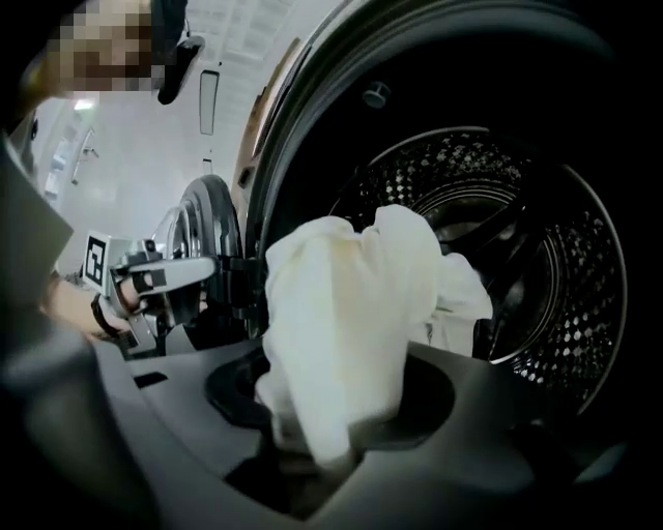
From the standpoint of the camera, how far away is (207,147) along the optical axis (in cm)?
233.6

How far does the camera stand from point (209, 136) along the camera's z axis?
6.604ft

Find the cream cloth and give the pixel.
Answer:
[341,321]

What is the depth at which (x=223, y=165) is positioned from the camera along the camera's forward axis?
123.00 inches

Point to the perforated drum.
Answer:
[540,258]

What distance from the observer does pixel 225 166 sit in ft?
10.49

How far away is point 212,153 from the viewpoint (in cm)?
258.9
